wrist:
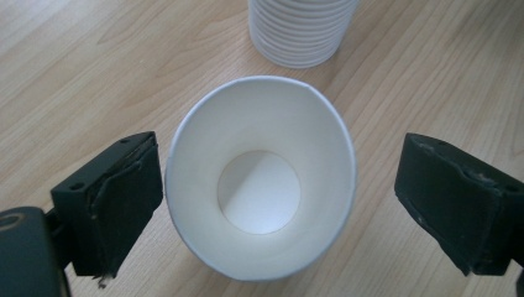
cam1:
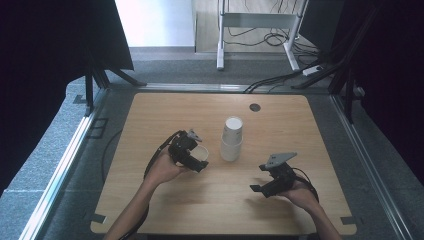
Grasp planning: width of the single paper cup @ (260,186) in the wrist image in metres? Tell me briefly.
roughly 0.065 meters
